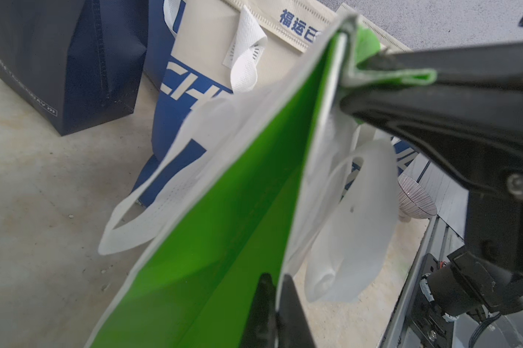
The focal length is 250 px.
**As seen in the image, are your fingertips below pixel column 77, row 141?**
Yes.

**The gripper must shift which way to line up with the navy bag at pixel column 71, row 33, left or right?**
In the photo, the navy bag at pixel column 71, row 33 is found to the left of the gripper.

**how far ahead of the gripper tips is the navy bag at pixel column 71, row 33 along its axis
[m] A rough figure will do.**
Depth-wise, along the approach, the navy bag at pixel column 71, row 33 lies in front of the fingers by 0.18 m.

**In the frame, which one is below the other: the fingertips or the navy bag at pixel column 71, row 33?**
In the frame, the fingertips are below the navy bag at pixel column 71, row 33.

